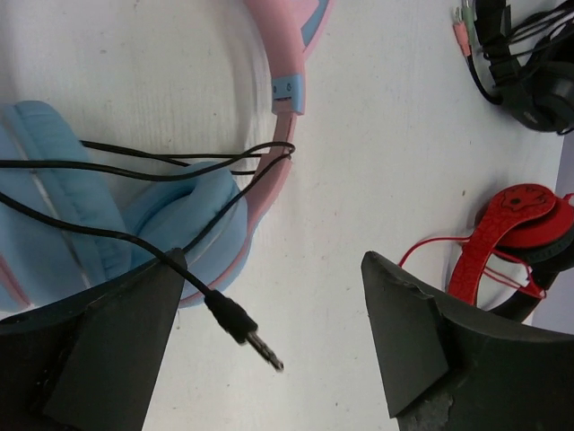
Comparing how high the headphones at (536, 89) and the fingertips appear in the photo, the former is higher.
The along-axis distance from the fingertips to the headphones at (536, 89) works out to 23.0 centimetres.
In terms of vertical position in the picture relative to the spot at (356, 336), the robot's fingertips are further up.
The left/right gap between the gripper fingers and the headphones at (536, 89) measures 24.6 centimetres right.
